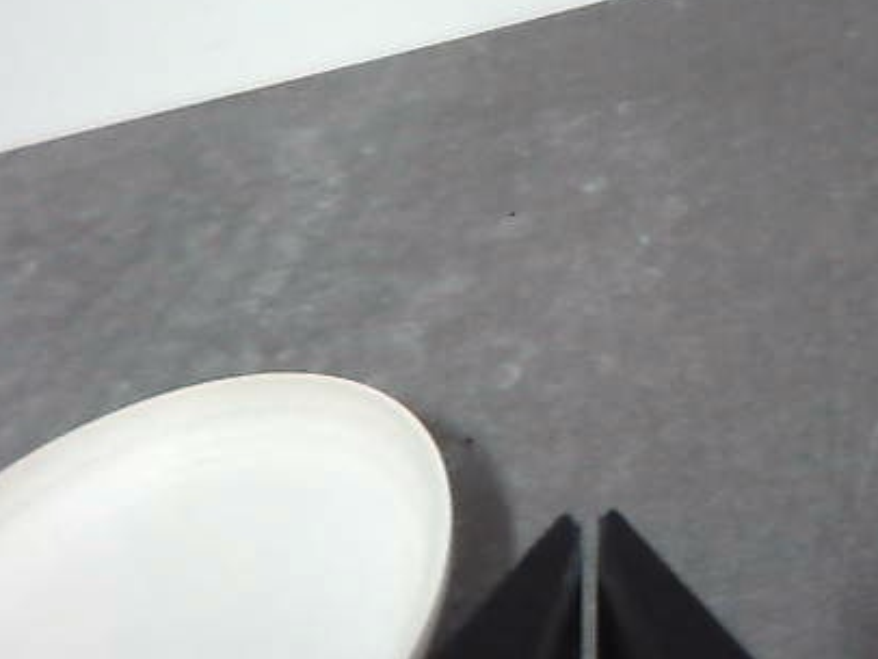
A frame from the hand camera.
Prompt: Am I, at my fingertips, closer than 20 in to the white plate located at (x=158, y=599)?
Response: yes

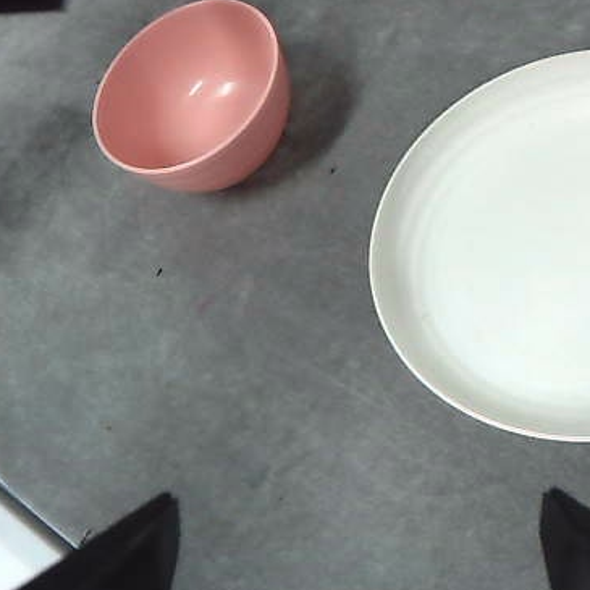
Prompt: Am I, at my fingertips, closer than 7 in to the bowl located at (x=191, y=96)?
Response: no

